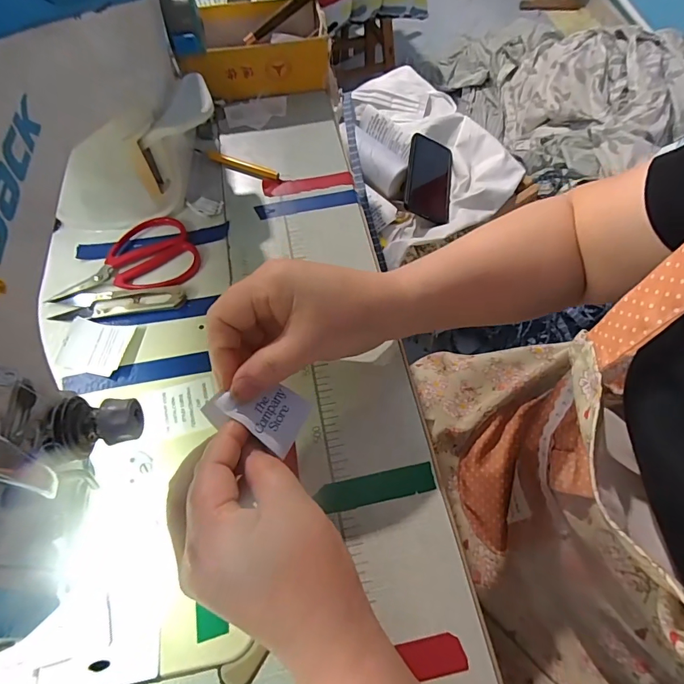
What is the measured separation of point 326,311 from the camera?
226 millimetres

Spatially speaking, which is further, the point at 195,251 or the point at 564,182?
the point at 564,182

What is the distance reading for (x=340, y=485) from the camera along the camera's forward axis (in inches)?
10.48

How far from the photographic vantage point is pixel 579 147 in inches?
50.51

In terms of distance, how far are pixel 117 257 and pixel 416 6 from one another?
146.9cm

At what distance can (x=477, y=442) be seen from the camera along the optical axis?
16.39 inches

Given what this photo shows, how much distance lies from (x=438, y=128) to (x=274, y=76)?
0.387 meters

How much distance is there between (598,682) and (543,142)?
1428 millimetres

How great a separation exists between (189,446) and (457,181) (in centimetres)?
60.1

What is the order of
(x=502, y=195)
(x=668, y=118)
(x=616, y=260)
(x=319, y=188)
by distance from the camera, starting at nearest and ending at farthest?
1. (x=616, y=260)
2. (x=319, y=188)
3. (x=502, y=195)
4. (x=668, y=118)

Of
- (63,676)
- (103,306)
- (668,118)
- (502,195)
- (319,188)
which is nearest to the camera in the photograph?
(63,676)

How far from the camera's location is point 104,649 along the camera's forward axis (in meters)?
0.227

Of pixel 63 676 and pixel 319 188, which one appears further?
pixel 319 188

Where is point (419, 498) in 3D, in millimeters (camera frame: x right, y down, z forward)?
(48, 97, 263)

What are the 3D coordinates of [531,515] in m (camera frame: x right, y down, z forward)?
(0.168, 0.154, 0.376)

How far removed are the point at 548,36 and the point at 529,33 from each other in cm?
8.6

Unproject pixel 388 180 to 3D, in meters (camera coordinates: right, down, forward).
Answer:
(0.076, -0.264, 0.693)

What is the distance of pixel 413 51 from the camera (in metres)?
1.771

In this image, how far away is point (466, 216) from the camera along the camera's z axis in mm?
652

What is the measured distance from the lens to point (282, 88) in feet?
1.452

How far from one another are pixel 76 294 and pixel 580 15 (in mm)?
2512

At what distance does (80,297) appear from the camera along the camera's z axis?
33.2 cm

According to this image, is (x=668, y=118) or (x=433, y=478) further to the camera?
(x=668, y=118)
